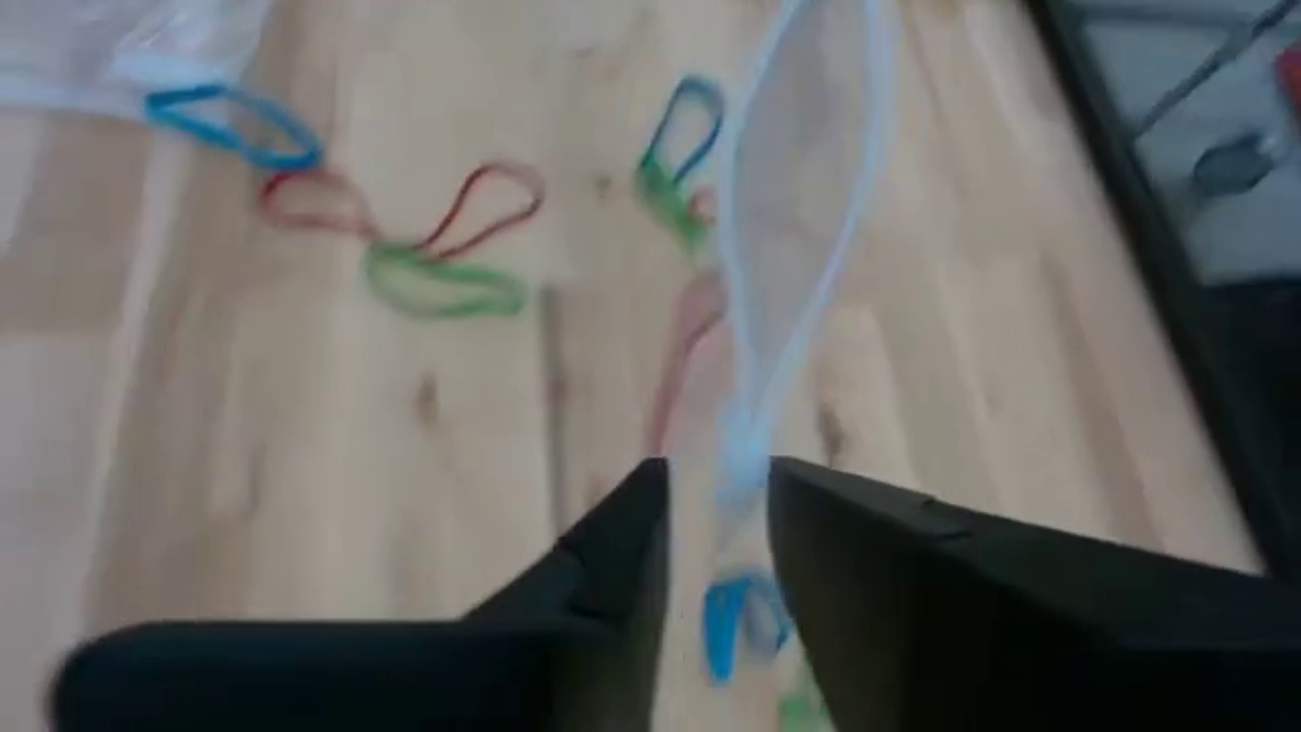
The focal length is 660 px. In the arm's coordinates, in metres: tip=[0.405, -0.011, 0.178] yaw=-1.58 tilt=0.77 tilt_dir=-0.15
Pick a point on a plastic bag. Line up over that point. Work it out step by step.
Plastic bag: at (92, 51)
Where the gripper would land: (618, 584)
Offset right in the image ≈ -0.269 m
Offset up in the image ≈ 0.244 m
Image right, in the arm's axes = (cos(yaw), sin(yaw)) = (cos(-1.58), sin(-1.58)) = (-0.009, -1.000)
Image up, in the arm's axes = (-sin(yaw), cos(yaw)) = (1.000, -0.009)
Move = offset right * image right + offset up * image up = -0.269 * (-0.009, -1.000) + 0.244 * (1.000, -0.009) = (0.246, 0.267) m
New position = tip + move = (0.405, -0.011) + (0.246, 0.267) = (0.651, 0.256) m
Length of the move = sqrt(0.246^2 + 0.267^2) = 0.363 m
Lined up already (within 0.02 m)? 0.363 >= 0.02, so no
